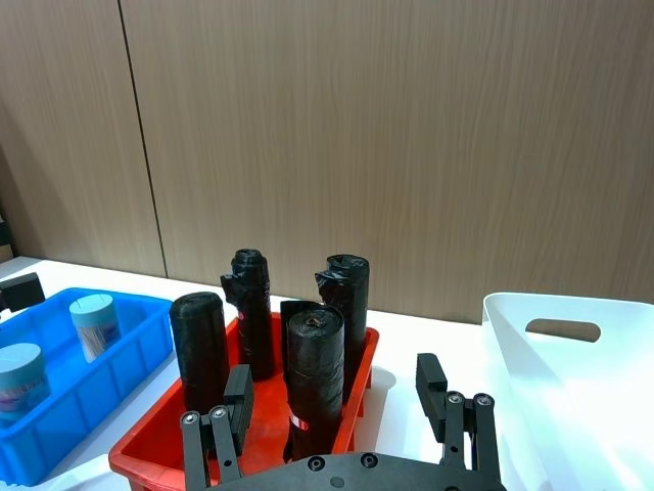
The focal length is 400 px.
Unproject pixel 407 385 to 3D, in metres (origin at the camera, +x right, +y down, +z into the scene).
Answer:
(0.100, 0.169, 0.488)

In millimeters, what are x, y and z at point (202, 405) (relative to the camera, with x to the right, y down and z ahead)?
(-111, 144, 362)

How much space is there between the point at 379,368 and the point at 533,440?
27.9 cm

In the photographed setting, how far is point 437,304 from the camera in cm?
61.8

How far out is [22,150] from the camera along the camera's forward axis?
775 mm

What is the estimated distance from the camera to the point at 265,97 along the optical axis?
590 mm

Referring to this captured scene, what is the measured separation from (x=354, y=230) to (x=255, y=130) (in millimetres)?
214

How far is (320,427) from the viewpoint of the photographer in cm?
32.9

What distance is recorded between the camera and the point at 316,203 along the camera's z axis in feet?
2.042

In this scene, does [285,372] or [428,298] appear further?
[428,298]

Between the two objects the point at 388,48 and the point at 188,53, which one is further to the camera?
the point at 188,53

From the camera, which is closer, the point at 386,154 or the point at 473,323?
the point at 386,154

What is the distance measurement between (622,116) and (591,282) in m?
0.213

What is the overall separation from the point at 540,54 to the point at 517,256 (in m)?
0.253

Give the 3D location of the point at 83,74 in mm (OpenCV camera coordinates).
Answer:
(-409, -290, 673)

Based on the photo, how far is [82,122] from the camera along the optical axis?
27.90 inches

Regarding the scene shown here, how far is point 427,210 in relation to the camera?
1.873 ft

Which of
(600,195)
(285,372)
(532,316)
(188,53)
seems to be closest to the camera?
(285,372)

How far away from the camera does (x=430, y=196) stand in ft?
1.846

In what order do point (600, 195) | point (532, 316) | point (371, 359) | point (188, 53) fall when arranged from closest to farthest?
point (371, 359) < point (532, 316) < point (600, 195) < point (188, 53)

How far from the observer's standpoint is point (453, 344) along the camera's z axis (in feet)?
1.847

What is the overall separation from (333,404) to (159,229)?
54.1 cm

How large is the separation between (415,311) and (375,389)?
0.611 feet
